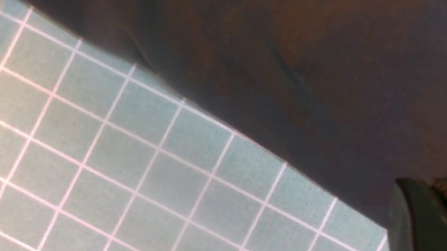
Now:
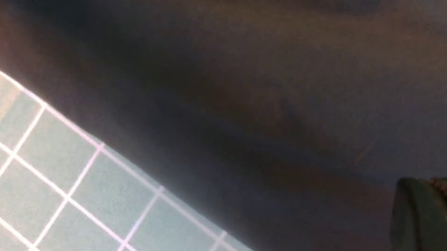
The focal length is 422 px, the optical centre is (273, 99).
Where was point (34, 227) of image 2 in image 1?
[5, 166]
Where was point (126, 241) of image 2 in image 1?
[83, 163]
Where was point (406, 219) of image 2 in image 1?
on the gripper
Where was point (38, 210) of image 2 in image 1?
[6, 152]
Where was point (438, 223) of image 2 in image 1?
on the gripper
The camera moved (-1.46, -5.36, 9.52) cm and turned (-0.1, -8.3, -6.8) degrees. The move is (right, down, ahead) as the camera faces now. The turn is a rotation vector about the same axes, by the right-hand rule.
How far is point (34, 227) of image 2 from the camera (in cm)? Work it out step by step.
Match in image 1: (5, 166)
Lens distortion: small
Without the rotation = (5, 166) rotated by (0.1, 8.3, 6.8) degrees = (79, 134)
Disparity in y = 134 - 227 = -93 px
Pixels from centre = 134 - 99 = 35 px
Depth = (focal length * move down - pixels from centre * move ahead) / disparity = (422 * (-5.36) - 35 * 9.52) / (-93) = (-2261.92 - 333.2) / (-93) = -2595.12 / (-93) = 27.9 cm
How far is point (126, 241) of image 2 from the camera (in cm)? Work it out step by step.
Match in image 1: (83, 163)
Lens distortion: small
Without the rotation = (83, 163) rotated by (0.1, 8.3, 6.8) degrees = (147, 141)
Disparity in y = 141 - 241 = -100 px
Pixels from centre = 141 - 99 = 42 px
Depth = (focal length * move down - pixels from centre * move ahead) / disparity = (422 * (-5.36) - 42 * 9.52) / (-100) = (-2261.92 - 399.84) / (-100) = -2661.76 / (-100) = 26.6 cm
